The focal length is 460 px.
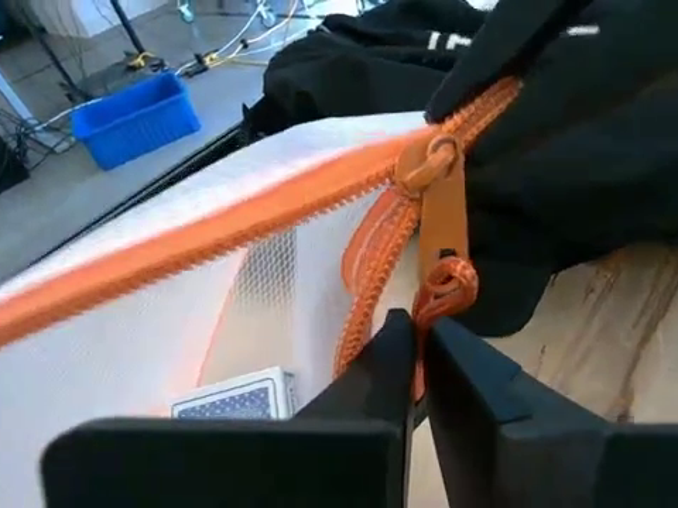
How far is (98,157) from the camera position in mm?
2415

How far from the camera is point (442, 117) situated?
8.1 centimetres

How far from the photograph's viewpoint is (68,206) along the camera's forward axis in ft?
7.506

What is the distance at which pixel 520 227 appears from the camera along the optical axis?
25.0 centimetres

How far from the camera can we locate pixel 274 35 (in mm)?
3348

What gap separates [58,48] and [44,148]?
3.757ft

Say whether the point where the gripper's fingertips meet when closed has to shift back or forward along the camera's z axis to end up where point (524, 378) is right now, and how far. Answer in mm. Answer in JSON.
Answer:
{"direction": "back", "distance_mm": 39}

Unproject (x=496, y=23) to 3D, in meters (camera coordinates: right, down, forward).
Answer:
(0.027, -0.040, 0.077)

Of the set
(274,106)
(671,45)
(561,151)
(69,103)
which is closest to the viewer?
(671,45)

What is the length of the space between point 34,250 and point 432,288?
2.379 meters

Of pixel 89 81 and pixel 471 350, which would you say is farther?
pixel 89 81

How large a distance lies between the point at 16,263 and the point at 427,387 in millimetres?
2379

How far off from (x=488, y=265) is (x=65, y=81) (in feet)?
12.391

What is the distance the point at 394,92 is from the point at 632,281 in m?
0.201

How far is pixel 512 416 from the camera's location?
0.193ft

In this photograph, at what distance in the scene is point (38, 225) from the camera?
7.274 feet

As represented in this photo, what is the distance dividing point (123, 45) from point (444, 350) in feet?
14.280

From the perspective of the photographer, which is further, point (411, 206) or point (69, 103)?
point (69, 103)

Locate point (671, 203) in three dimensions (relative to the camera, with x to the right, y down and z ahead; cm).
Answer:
(16.3, -2.5, 21.2)

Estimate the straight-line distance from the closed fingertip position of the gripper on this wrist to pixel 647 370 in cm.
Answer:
19.8

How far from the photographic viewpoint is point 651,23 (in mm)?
68

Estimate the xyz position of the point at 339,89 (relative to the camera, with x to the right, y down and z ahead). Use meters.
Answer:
(0.001, -0.129, 0.359)

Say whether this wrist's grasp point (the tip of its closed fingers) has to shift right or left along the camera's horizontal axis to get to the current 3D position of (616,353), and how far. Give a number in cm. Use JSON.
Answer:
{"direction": "right", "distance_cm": 13.8}

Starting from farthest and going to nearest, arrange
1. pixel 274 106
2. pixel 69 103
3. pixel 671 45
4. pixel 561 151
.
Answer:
pixel 69 103
pixel 274 106
pixel 561 151
pixel 671 45

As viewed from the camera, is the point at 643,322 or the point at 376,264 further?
the point at 643,322

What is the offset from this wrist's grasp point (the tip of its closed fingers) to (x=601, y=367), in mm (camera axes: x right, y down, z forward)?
(127, 42, 132)

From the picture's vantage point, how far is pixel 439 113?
8.1 centimetres
